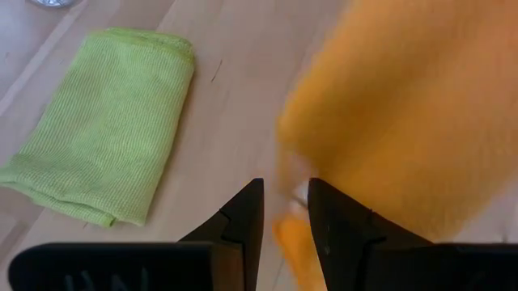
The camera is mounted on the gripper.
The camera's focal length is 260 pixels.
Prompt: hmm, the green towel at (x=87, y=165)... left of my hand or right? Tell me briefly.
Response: Looks like left.

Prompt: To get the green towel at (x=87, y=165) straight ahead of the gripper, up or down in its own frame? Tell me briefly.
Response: It's down.

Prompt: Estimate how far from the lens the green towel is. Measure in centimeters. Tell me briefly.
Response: Maybe 19.2 cm.

